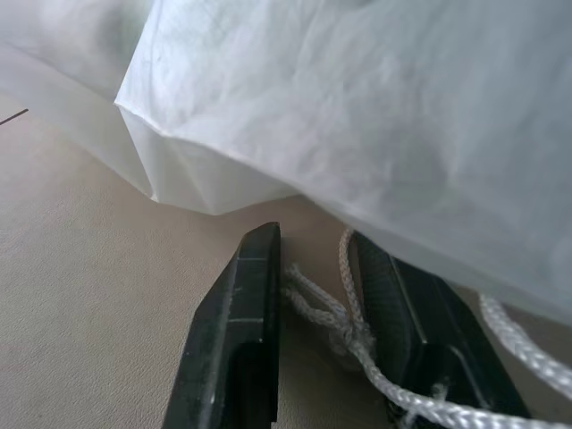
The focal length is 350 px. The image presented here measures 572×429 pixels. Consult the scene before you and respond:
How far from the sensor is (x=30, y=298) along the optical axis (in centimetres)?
9.8

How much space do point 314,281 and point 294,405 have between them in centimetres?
2.8

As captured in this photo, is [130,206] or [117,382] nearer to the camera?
[117,382]

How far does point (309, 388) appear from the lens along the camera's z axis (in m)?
0.075

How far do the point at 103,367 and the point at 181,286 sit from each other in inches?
1.02

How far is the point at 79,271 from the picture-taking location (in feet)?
0.335

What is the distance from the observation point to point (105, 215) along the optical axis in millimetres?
115

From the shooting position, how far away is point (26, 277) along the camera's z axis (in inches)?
4.02

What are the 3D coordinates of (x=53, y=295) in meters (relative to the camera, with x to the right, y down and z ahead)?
(-0.065, 0.022, 0.098)

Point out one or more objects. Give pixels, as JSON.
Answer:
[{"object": "knotted white cord", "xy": [338, 324]}]

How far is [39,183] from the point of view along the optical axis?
0.127 m

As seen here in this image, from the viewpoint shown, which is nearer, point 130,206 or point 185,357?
point 185,357

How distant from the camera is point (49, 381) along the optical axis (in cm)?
8.3

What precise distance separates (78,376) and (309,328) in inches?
2.21

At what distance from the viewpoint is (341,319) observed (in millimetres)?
82

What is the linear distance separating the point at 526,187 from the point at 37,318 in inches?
5.85

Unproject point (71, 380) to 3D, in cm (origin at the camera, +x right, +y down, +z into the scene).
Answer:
(-5.1, 3.9, 8.3)

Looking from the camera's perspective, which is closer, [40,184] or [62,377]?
[62,377]
